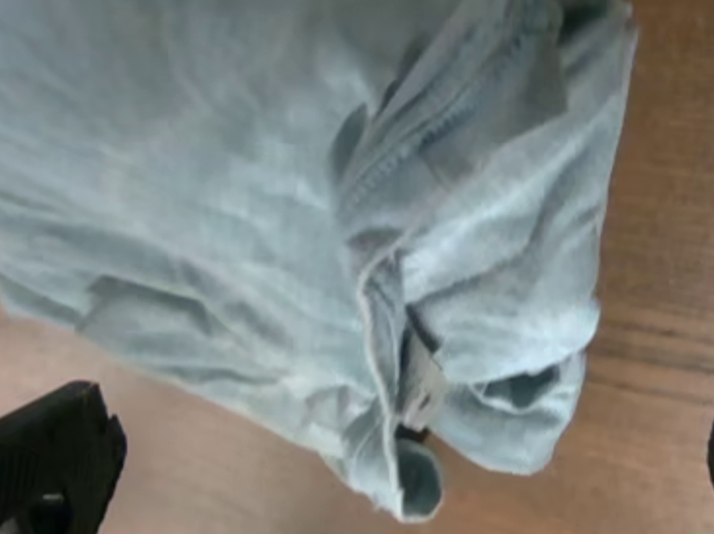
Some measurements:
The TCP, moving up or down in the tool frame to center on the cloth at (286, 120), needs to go 34 mm up.
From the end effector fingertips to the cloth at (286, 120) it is 93 mm.
